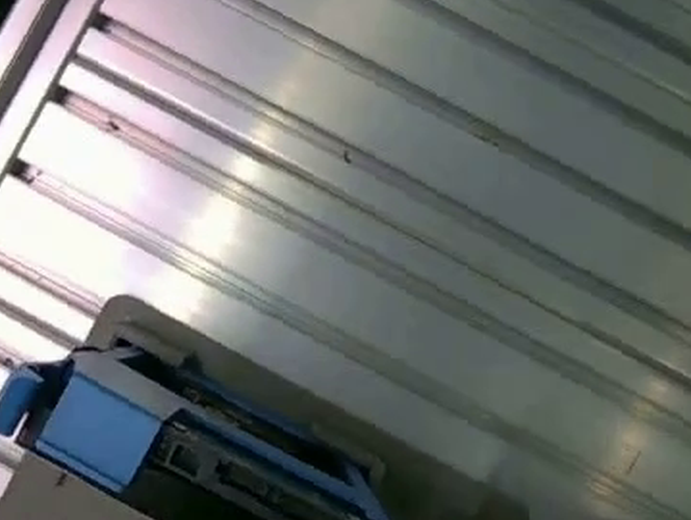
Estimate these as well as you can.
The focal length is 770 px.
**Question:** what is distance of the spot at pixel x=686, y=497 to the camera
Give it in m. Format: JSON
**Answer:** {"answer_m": 0.363}

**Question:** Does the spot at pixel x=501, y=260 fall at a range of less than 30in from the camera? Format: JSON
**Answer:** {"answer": true}

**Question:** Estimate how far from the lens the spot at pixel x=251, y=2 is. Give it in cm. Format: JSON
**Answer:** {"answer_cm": 36.8}

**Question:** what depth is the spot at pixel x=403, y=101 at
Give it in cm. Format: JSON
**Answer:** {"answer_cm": 36.8}

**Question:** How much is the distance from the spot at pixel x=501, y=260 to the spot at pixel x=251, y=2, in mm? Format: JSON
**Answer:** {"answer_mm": 171}

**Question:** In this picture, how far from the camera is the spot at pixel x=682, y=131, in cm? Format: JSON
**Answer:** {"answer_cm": 37.8}

